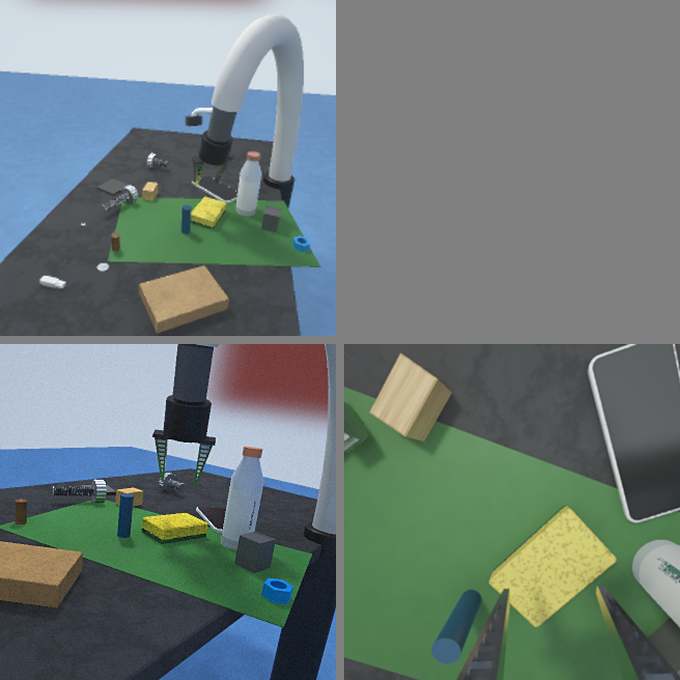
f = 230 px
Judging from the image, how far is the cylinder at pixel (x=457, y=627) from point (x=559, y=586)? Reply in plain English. A straight line from the cylinder at pixel (x=457, y=627) to point (x=559, y=586) would be 88 millimetres long.
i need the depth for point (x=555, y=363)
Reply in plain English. In this image, the depth of point (x=555, y=363) is roughly 193 millimetres.
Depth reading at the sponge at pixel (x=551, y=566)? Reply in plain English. The distance between the camera and the sponge at pixel (x=551, y=566) comes out to 197 millimetres.
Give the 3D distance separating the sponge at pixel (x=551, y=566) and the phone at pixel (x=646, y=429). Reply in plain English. The distance of the sponge at pixel (x=551, y=566) from the phone at pixel (x=646, y=429) is about 142 millimetres.
